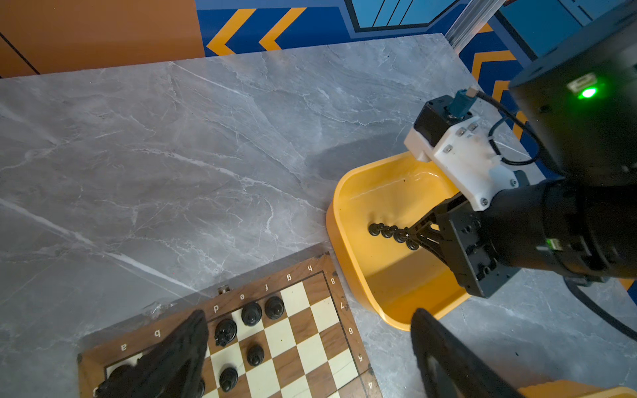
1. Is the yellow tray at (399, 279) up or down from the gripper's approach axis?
down
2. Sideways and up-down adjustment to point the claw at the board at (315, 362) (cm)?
right 0.6, then down 15.4
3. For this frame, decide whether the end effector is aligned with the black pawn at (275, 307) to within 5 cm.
No
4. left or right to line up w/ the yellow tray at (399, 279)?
right
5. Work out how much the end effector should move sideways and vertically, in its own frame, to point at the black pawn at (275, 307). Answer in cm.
left 3.3, then down 10.7
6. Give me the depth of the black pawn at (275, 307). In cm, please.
22.4
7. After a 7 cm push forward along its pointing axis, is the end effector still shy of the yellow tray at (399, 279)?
Yes
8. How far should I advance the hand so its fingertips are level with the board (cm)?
6.8
